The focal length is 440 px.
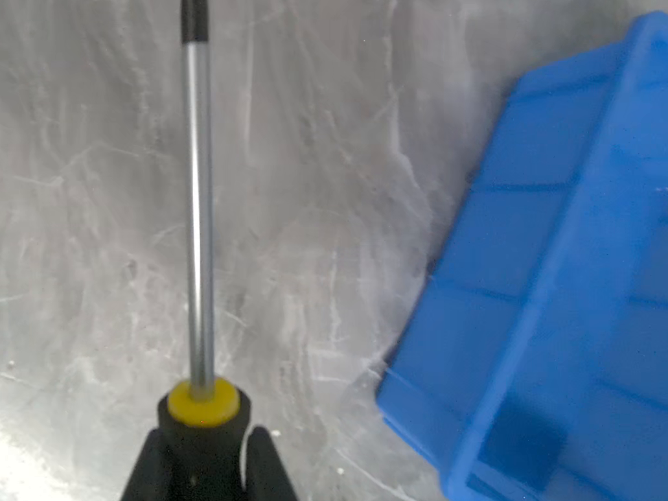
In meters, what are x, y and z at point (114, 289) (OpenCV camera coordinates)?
(-0.092, 0.016, 0.168)

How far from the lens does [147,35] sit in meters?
0.16

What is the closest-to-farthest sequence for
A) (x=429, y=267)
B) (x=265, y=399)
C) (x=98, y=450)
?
1. (x=98, y=450)
2. (x=265, y=399)
3. (x=429, y=267)

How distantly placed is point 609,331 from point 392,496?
5.96 inches

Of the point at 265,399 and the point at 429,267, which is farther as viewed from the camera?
the point at 429,267

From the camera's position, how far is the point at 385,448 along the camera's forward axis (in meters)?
0.24

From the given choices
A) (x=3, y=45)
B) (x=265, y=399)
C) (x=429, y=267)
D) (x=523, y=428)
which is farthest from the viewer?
(x=523, y=428)

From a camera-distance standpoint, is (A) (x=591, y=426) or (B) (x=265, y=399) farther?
(A) (x=591, y=426)

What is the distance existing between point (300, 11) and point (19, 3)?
120 millimetres

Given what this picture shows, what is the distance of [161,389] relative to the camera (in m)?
0.18

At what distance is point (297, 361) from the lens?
0.21 metres

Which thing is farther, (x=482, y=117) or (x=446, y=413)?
(x=482, y=117)

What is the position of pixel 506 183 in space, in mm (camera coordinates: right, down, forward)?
(73, -30, 223)

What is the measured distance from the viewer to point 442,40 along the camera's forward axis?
23.2 cm

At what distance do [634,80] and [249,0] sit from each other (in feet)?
0.51

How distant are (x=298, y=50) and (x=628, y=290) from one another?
0.23m

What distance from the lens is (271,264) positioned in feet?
0.66

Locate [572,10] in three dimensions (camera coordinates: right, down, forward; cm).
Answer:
(12.4, -12.4, 26.9)

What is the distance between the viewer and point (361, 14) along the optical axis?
8.21 inches

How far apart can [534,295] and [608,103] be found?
7.7 cm

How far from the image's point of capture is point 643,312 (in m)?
0.29

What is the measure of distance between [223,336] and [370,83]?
5.16 inches

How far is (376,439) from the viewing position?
0.24 meters
